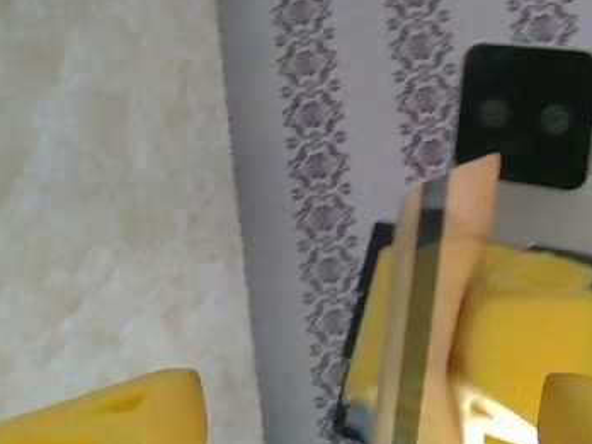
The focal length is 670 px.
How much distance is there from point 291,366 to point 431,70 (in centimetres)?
36.9

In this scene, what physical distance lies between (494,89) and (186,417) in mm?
140

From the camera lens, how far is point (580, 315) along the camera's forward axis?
0.119m

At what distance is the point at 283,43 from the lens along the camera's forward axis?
763 mm

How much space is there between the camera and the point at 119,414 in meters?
0.081

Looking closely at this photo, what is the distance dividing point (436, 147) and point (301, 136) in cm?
15.3

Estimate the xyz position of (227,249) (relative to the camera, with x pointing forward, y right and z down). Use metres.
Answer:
(0.676, -0.066, 0.026)

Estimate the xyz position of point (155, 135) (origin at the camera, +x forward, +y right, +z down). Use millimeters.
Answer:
(555, -113, -71)

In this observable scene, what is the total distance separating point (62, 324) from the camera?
0.427 metres

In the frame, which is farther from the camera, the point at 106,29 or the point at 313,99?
the point at 313,99

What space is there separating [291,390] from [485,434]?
67.8 cm

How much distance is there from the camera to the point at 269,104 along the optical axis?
0.772 metres

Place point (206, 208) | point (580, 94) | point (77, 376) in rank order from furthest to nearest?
point (206, 208), point (77, 376), point (580, 94)

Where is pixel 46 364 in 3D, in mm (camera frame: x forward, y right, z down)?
(411, -143, 81)

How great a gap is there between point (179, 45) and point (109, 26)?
115mm

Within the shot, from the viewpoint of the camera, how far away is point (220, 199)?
672mm

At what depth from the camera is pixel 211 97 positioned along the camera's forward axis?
669 millimetres

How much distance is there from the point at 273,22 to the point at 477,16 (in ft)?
0.766

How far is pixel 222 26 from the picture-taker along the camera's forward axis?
78.2 cm

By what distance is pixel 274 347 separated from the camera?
78.8cm

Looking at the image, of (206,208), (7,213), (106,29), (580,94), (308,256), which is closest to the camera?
(580,94)

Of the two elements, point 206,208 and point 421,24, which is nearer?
point 206,208

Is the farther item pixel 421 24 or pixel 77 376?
pixel 421 24
